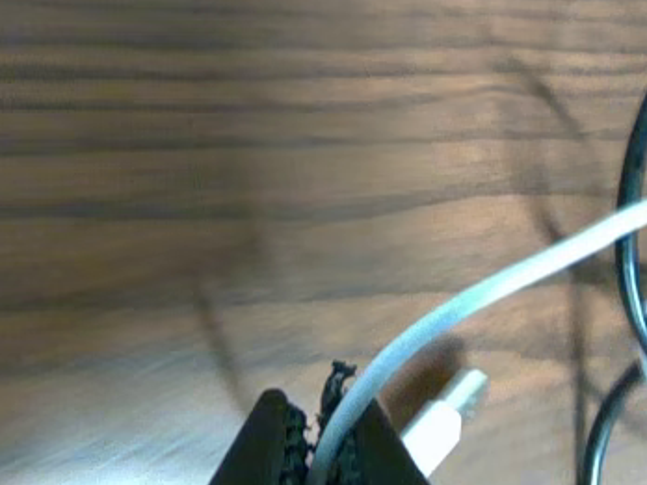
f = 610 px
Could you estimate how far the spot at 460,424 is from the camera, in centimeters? Approximately 14.5 cm
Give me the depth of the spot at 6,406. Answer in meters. Approximately 0.111 m
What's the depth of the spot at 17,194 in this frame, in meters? Approximately 0.110 m
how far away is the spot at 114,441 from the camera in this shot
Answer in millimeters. Approximately 119 mm
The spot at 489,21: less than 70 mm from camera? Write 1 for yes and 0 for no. 0
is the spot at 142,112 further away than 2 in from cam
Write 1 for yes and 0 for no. 1
